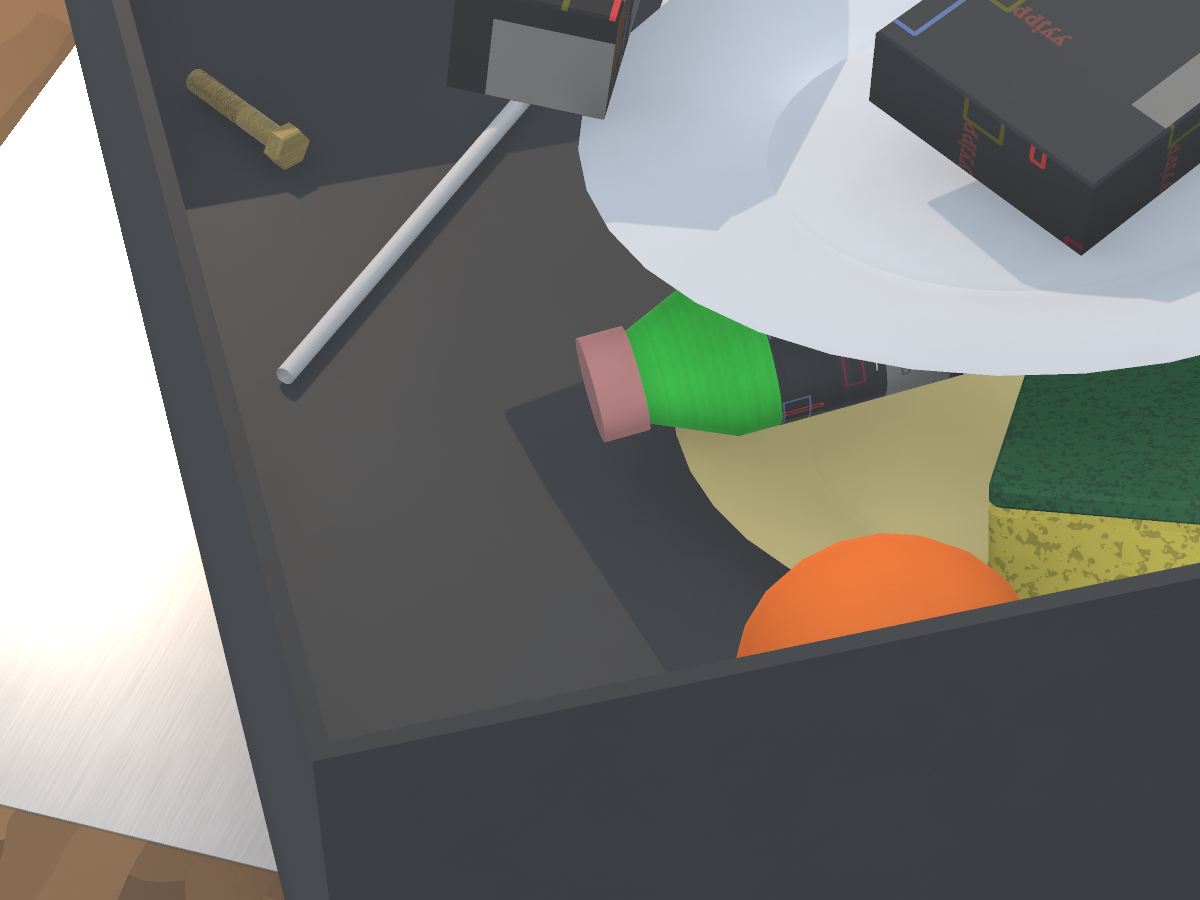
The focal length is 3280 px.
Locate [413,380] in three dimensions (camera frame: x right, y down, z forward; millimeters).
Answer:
(-55, -20, 965)

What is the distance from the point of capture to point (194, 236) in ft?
3.336

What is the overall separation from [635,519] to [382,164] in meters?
0.182

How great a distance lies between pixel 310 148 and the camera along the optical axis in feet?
3.439

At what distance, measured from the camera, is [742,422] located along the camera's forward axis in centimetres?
90.2

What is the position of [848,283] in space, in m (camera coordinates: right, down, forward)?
(0.066, -0.044, 0.867)

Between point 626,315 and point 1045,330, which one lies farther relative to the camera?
point 626,315

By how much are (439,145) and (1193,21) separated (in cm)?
26.4

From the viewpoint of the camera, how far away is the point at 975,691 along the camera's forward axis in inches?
26.37

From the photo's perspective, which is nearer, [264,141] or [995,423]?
[995,423]

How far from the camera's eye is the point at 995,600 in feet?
2.582

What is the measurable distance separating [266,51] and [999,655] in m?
0.496

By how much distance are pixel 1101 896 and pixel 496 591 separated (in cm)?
23.0

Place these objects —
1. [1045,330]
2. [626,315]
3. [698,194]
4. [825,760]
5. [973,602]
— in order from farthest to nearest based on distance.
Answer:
[626,315]
[698,194]
[1045,330]
[973,602]
[825,760]

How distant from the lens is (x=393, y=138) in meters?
1.051

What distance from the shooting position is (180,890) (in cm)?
83.0

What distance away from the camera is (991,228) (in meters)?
0.892

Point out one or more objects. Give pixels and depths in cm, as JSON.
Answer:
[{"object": "bolt", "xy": [251, 120], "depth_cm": 104.4}]
